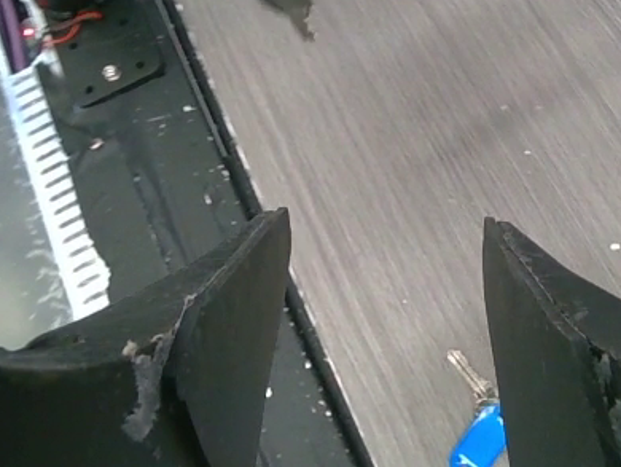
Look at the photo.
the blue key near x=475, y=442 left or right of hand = right
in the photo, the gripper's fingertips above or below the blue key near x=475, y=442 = above
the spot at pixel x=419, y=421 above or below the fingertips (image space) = below
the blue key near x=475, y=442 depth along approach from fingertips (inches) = 0.8
